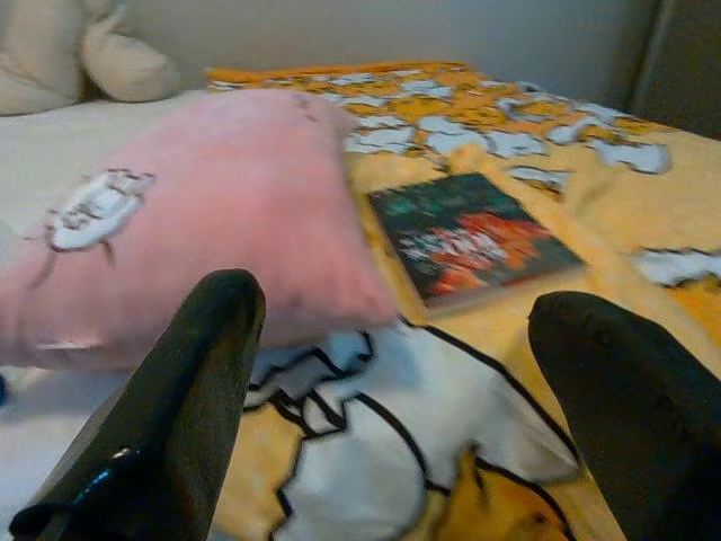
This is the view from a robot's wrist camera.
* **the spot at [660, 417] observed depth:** 67 mm
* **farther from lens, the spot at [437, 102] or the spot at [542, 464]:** The spot at [437, 102]
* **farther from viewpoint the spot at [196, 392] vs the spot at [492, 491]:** The spot at [492, 491]
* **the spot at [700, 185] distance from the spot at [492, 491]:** 496 mm
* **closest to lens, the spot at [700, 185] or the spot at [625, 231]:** The spot at [625, 231]
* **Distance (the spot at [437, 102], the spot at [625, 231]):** 600 mm
